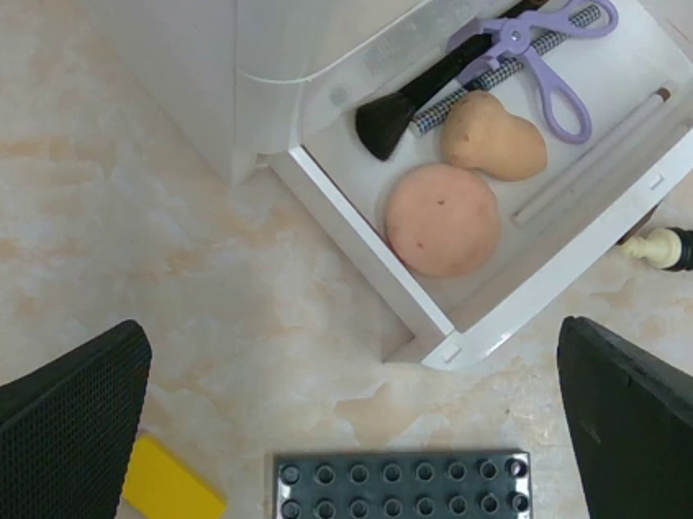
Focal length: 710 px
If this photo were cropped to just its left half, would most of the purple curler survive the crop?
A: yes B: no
B: no
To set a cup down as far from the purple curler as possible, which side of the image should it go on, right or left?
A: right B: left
B: left
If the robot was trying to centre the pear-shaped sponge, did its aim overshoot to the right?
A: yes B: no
B: no
